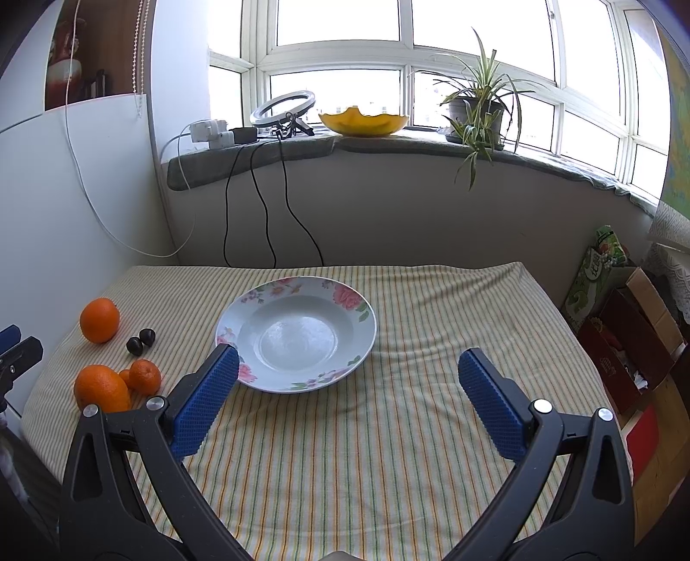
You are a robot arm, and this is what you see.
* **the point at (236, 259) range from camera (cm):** 61.1
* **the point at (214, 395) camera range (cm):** 8.0
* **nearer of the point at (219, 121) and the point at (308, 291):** point at (308, 291)
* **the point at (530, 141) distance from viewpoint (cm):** 106.3
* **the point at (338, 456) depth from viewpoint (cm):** 18.4
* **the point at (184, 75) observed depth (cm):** 50.6
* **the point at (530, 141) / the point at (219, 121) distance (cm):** 147.1
